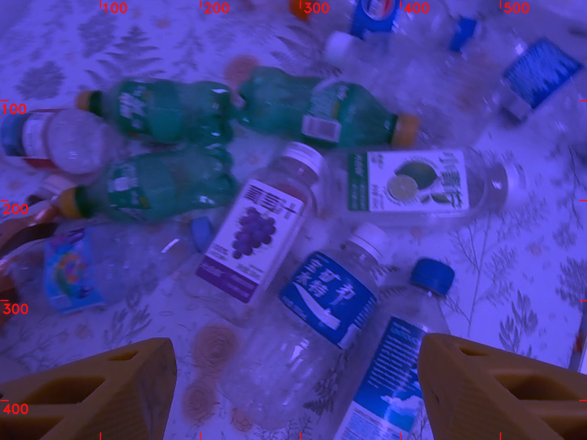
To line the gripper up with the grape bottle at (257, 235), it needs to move 3.0 cm to the left.
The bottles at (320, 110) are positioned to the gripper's right.
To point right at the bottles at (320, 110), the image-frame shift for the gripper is up.
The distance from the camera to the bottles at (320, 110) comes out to 30.2 cm.
